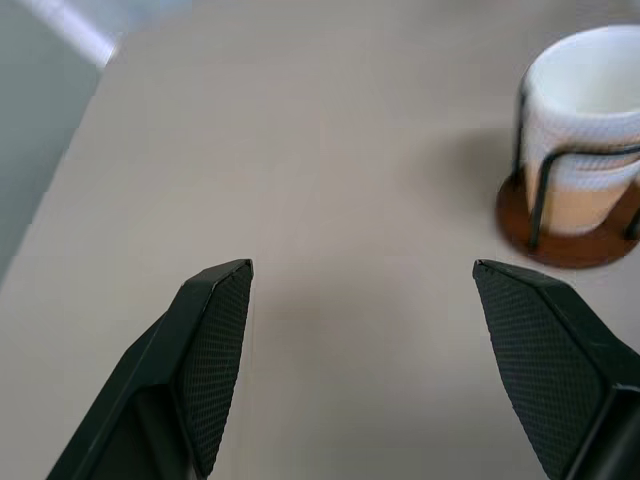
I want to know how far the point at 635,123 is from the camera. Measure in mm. 192 millimeters
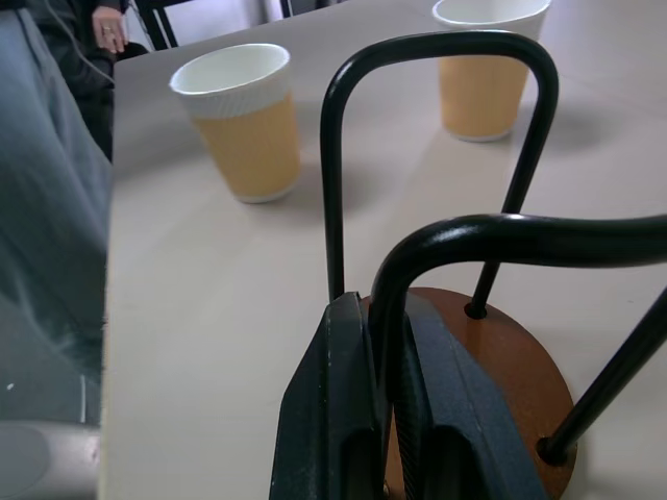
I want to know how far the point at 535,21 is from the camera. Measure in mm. 247 millimeters
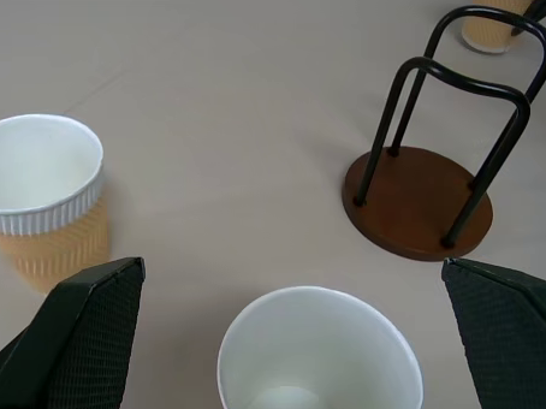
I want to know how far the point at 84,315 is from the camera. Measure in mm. 68 millimeters
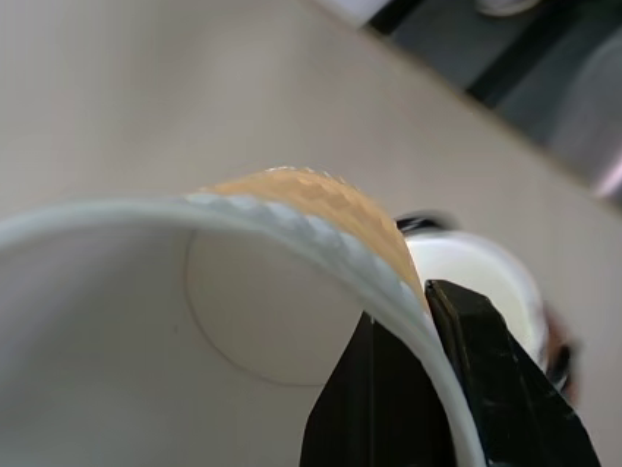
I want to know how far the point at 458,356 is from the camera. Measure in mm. 66 millimeters
